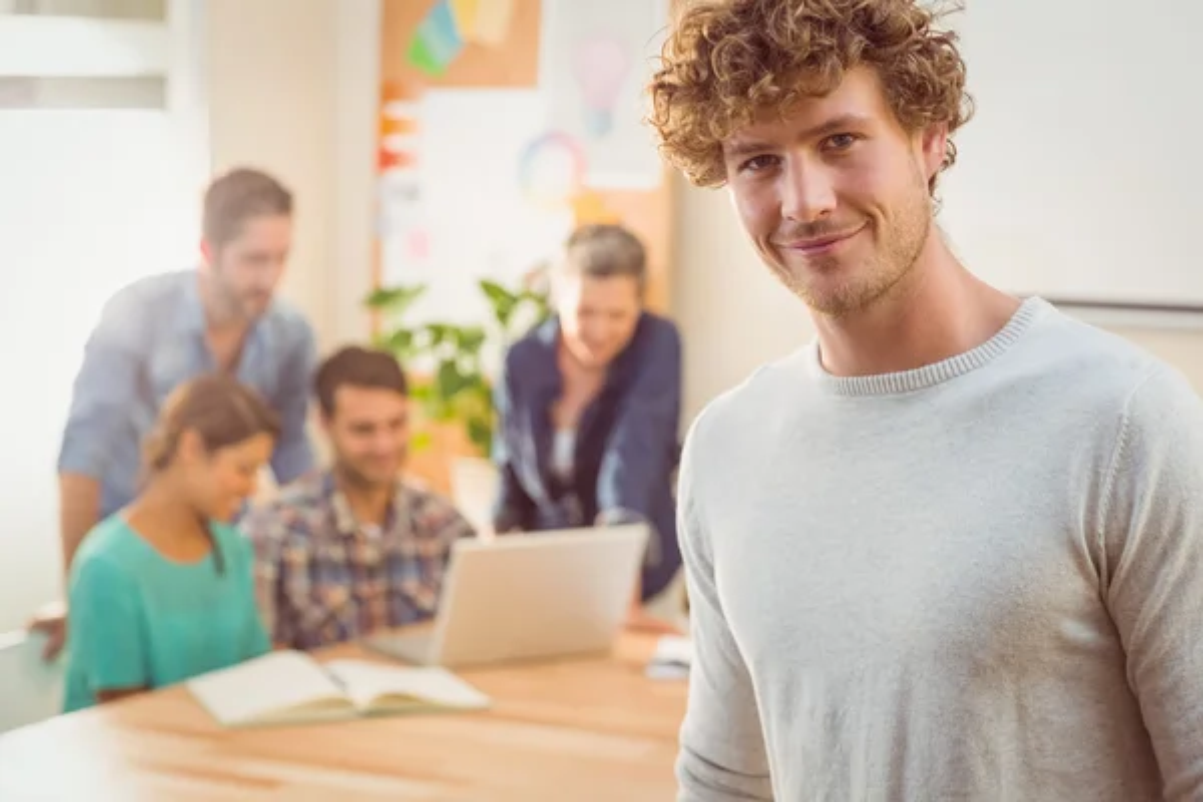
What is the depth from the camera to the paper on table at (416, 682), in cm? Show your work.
Edge pixels: (324, 665), (489, 703)
True span across the view ~ 27.0 cm
Span in the image = sqrt((489 - 324)**2 + (703 - 665)**2) = 169 px
Focal length ~ 1790 px
Depth = focal length * true span / span in the image = 1790 * 27.0 / 169 = 286.0 cm
